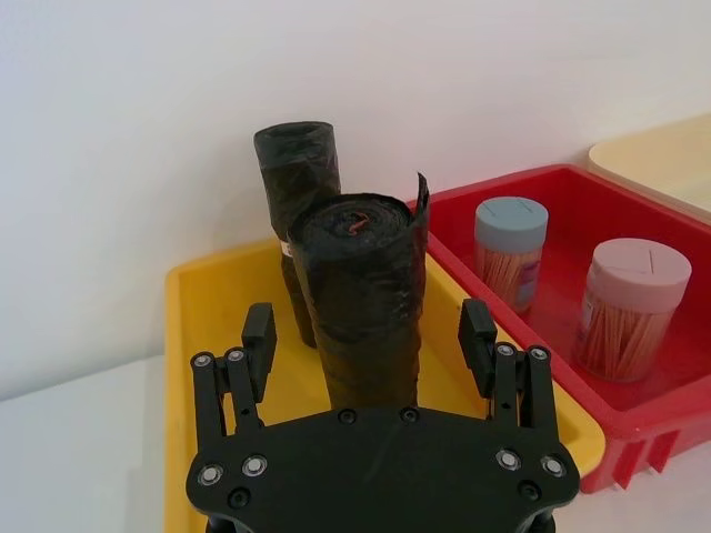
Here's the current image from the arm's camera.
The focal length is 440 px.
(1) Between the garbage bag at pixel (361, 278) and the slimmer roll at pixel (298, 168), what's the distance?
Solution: Approximately 12.7 cm.
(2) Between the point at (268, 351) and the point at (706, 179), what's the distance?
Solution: Approximately 57.7 cm.
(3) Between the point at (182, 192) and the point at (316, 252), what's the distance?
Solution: Approximately 19.2 cm.
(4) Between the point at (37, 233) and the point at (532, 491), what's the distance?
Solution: Approximately 30.6 cm.
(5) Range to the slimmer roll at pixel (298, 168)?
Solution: Approximately 25.2 cm.
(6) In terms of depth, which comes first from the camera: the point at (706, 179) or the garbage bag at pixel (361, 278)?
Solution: The garbage bag at pixel (361, 278) is closest.
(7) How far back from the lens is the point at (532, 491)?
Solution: It's about 10.0 cm away.
